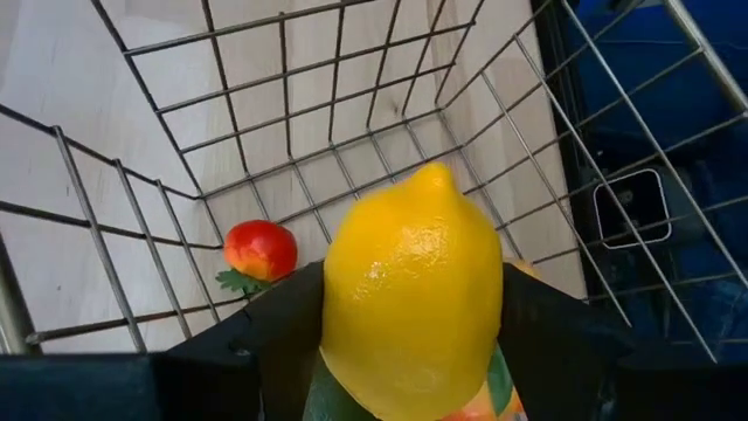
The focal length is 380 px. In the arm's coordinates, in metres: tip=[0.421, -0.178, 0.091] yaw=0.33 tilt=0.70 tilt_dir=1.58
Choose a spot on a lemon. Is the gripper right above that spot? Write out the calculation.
Lemon: at (411, 290)
Going straight down, the gripper lands at: (412, 280)
Offset right in the picture ≈ -0.008 m
Offset up in the picture ≈ -0.006 m
Picture right, in the arm's axes = (cos(yaw), sin(yaw)) = (cos(0.33), sin(0.33)) = (0.946, 0.324)
Picture up, in the arm's axes = (-sin(yaw), cos(yaw)) = (-0.324, 0.946)
Move = offset right · picture right + offset up · picture up = -0.008 · (0.946, 0.324) + (-0.006) · (-0.324, 0.946) = (-0.006, -0.008) m
Target = tip + move = (0.421, -0.178) + (-0.006, -0.008) = (0.415, -0.186) m
Distance to move = √((-0.006)² + (-0.008)²) = 0.010 m
Lined up (within 0.02 m)? 0.010 < 0.02, so yes
